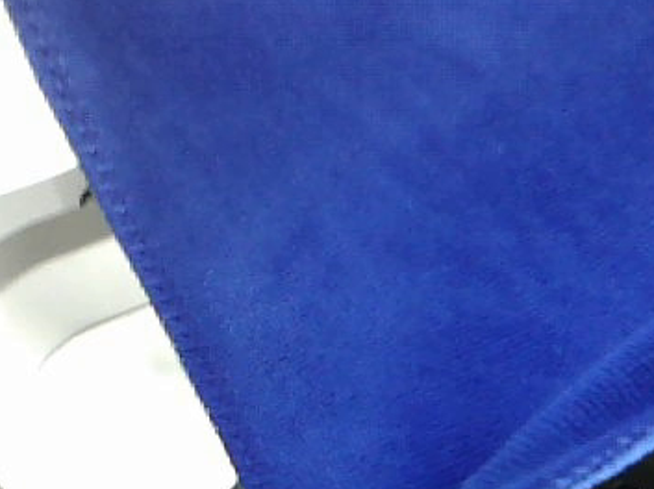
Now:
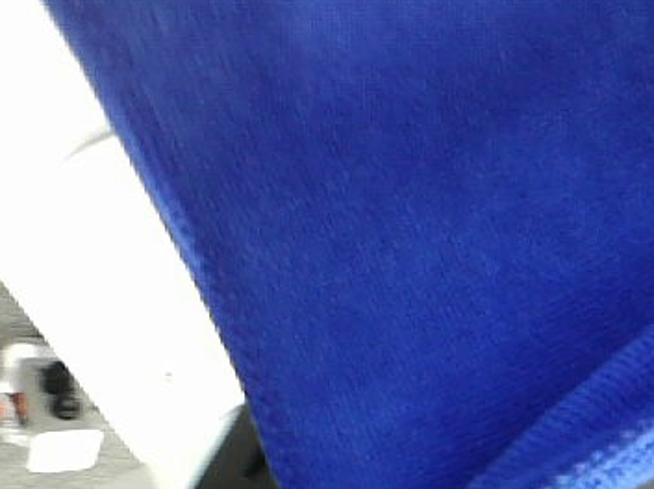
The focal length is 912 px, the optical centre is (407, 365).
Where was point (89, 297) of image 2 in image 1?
[69, 479]
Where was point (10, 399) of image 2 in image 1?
out of view
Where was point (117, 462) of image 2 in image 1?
out of view
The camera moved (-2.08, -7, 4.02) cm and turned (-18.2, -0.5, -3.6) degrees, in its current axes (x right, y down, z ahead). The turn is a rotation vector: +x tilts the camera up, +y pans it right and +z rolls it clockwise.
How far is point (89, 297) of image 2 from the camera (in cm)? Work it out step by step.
Same point in image 1: (69, 479)
Lens distortion: small
Without the rotation = (69, 479) rotated by (18.2, 0.5, 3.6) degrees = (76, 165)
Parallax in y = 165 - 297 = -132 px
Pixels from centre = 165 - 365 = -200 px
Depth = (focal length * move down - pixels from centre * move ahead) / parallax = (912 * (-7) - (-200) * 4.02) / (-132) = (-6384 - (-804)) / (-132) = -5580 / (-132) = 42.3 cm
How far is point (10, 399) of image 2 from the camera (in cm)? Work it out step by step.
Same point in image 1: out of view, so can't triangulate
Estimated depth: about 127.2 cm
